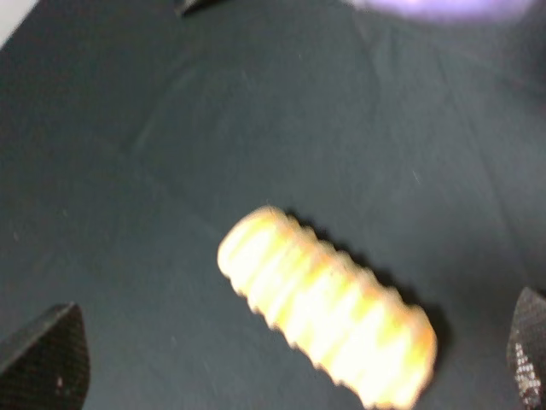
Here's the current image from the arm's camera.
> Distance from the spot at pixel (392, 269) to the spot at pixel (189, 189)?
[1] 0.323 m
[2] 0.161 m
[2] 0.161 m
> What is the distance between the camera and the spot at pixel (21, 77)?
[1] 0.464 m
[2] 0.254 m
[1] 0.464 m
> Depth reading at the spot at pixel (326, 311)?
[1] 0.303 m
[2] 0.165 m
[1] 0.303 m
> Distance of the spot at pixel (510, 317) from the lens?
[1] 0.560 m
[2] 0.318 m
[2] 0.318 m
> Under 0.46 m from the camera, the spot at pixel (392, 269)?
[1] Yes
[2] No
[1] Yes
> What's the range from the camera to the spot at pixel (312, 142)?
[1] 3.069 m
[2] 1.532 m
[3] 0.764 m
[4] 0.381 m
[4] 0.381 m
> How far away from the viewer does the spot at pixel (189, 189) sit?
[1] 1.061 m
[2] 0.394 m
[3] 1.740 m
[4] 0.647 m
[2] 0.394 m
